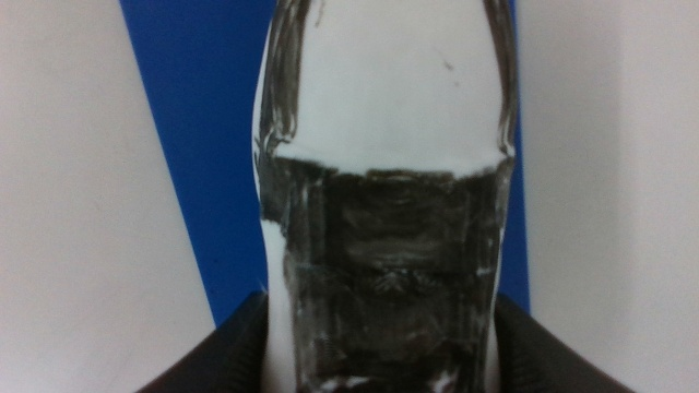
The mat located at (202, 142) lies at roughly 13 cm from the camera.
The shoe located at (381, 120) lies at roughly 7 cm from the camera.
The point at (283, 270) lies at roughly 8 cm from the camera.
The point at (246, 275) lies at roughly 15 cm from the camera.
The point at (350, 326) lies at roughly 8 cm from the camera.
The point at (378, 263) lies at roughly 8 cm from the camera.
